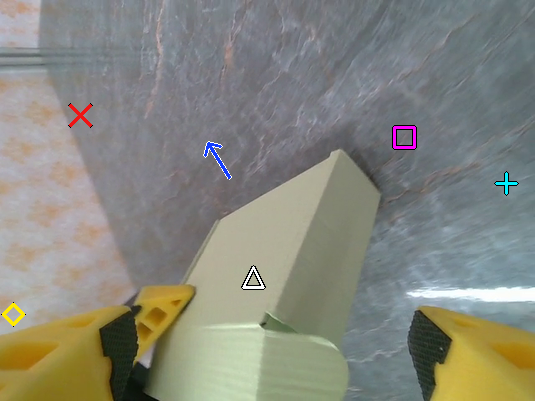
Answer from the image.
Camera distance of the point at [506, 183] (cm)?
Approximately 14.7 cm.
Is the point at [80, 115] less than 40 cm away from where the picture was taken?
No.
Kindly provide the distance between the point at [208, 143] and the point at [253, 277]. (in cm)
Approximately 18.8 cm.
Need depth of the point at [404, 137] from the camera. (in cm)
Approximately 17.5 cm.
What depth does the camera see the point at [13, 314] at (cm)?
Approximately 60.5 cm.
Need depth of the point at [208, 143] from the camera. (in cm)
Approximately 31.5 cm.
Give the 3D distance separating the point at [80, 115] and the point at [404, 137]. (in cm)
Approximately 60.7 cm.
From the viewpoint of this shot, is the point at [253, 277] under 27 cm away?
Yes.
